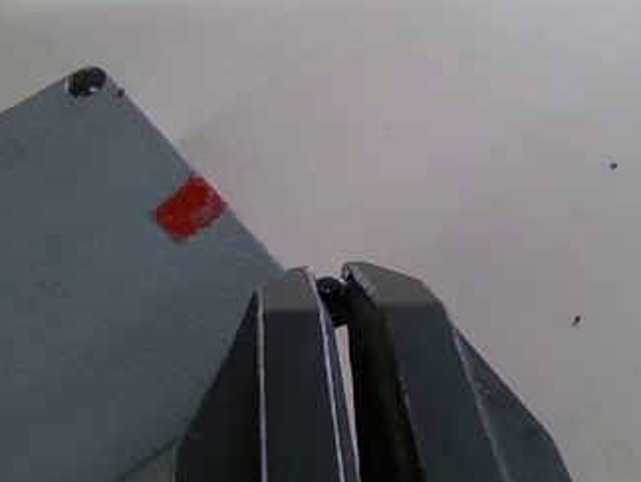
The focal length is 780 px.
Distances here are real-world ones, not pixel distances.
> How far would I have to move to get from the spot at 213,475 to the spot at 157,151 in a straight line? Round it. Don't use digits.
eight centimetres
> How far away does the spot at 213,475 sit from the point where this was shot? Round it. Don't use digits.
six centimetres
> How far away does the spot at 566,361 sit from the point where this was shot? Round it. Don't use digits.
sixteen centimetres
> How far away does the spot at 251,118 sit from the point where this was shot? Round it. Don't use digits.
twenty-one centimetres
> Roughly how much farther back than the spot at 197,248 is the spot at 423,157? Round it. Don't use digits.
eight centimetres
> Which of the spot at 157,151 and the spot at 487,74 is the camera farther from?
the spot at 487,74
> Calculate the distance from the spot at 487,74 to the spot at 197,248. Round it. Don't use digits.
twelve centimetres
